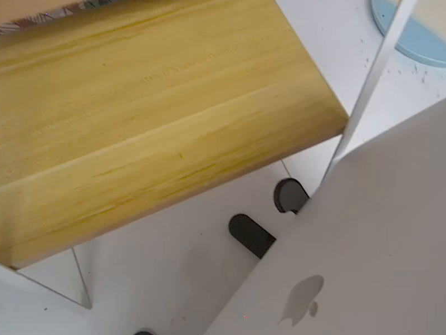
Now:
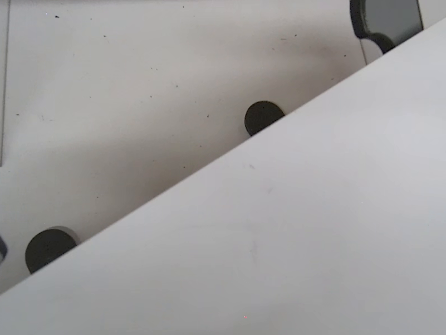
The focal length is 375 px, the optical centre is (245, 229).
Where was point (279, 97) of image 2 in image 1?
[240, 207]
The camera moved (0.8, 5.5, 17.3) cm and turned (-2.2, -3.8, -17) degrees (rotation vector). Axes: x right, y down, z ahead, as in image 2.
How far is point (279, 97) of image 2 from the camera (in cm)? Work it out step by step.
Same point in image 1: (240, 207)
Lens distortion: small, but non-square pixels can throw off triangulation
Depth by eye: about 28.1 cm
